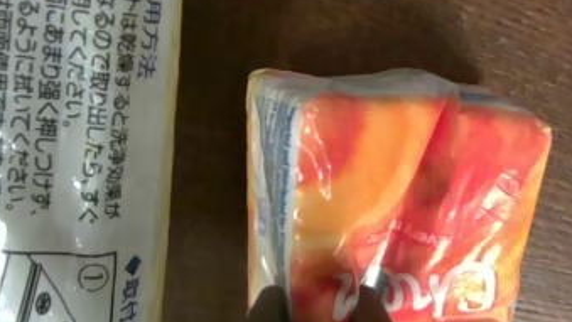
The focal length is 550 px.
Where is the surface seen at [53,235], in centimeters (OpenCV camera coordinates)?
(-3.3, 1.0, 8.0)

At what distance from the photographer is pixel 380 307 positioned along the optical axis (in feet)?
0.278

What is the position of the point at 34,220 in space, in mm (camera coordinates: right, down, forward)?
(-35, 8, 78)

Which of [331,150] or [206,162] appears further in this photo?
[206,162]

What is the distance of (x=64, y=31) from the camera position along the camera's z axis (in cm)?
7.2

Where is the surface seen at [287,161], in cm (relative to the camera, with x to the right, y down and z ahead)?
(0.0, 0.0, 8.2)

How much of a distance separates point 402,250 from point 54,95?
5.7 centimetres

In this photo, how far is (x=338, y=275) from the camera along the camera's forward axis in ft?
0.275

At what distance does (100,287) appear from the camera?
0.084 metres

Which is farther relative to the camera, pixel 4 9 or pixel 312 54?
pixel 312 54

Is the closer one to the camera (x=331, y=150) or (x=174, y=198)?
(x=331, y=150)

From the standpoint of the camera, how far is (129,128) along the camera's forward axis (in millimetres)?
79

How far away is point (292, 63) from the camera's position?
0.343ft

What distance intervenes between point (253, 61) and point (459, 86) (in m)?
0.039

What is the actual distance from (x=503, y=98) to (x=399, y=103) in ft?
0.090

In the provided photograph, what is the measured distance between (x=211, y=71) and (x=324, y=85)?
26 millimetres

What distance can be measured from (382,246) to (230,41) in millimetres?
46

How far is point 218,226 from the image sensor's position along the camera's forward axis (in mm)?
110

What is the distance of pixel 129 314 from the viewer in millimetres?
88

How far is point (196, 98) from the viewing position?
0.103 meters
